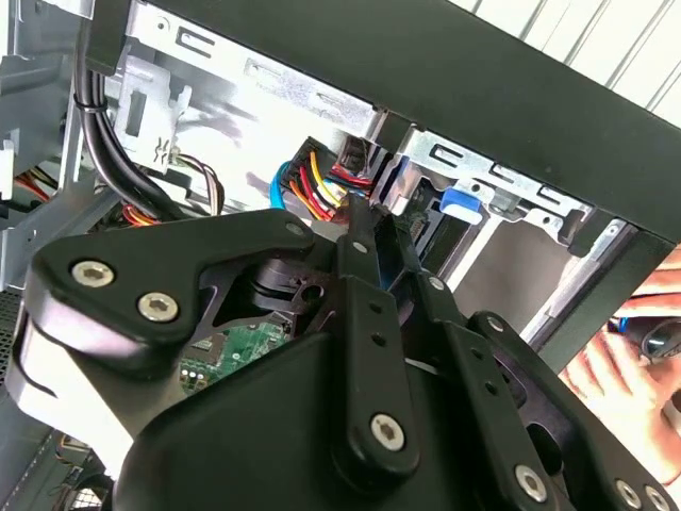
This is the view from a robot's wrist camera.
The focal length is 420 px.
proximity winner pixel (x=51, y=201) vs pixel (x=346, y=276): pixel (x=346, y=276)
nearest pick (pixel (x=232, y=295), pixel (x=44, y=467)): pixel (x=232, y=295)
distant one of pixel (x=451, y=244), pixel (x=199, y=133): pixel (x=199, y=133)
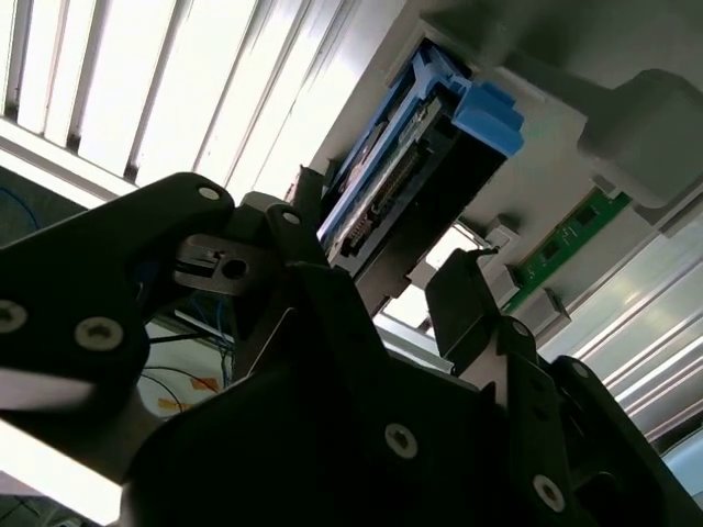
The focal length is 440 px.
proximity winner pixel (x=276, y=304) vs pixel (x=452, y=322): pixel (x=276, y=304)
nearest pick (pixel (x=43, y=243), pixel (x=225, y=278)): pixel (x=43, y=243)
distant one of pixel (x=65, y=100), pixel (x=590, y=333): pixel (x=590, y=333)
